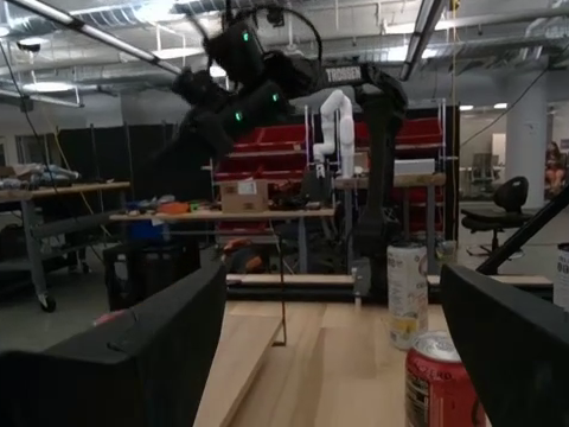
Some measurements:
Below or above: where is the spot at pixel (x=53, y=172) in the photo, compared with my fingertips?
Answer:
above
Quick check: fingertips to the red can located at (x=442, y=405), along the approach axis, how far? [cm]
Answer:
about 13.3 cm
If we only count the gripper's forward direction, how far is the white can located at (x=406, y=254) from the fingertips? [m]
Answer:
about 0.387 m
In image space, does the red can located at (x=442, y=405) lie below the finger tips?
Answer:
yes
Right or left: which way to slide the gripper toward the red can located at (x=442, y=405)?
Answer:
right
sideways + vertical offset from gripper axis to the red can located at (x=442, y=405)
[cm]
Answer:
right: 9.5 cm, then down: 18.3 cm
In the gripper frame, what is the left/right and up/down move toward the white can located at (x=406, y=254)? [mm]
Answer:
right: 125 mm, then down: 175 mm
